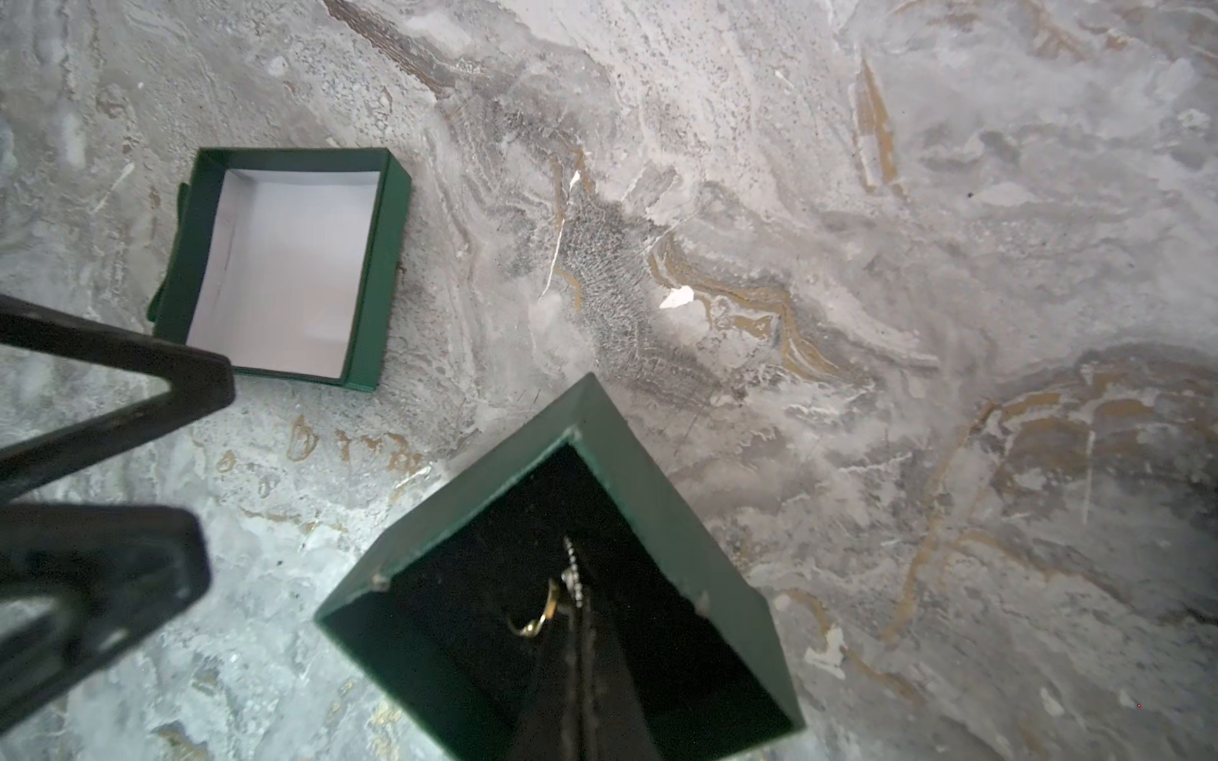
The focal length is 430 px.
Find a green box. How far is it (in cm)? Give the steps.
Pixel: (276, 292)
Edges: (175, 238), (396, 274)
Apparent size = sqrt((396 - 175)^2 + (274 - 238)^2) = 224 px
True size ≈ 9.1 cm
Distance from the camera = focal length * true size / apparent size = 430 * 9.1 / 224 = 17.5 cm
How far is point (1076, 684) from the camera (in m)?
0.125
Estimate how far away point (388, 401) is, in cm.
16.8
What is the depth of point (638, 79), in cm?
17.7
